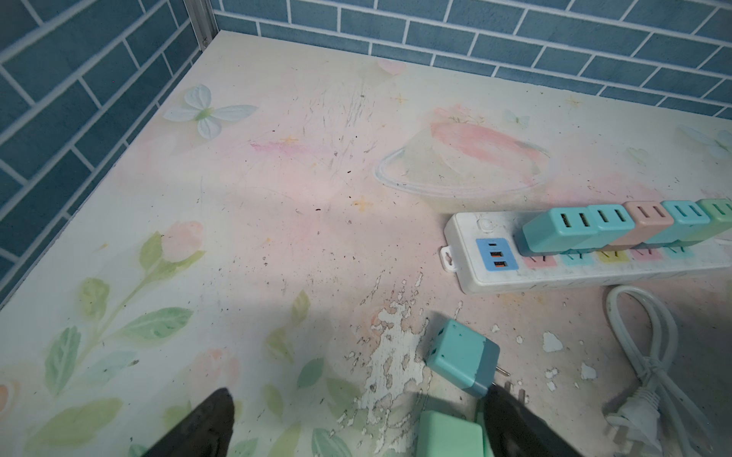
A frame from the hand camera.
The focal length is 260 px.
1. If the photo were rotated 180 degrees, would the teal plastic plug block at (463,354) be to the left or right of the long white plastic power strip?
right
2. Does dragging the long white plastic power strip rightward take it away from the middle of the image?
yes
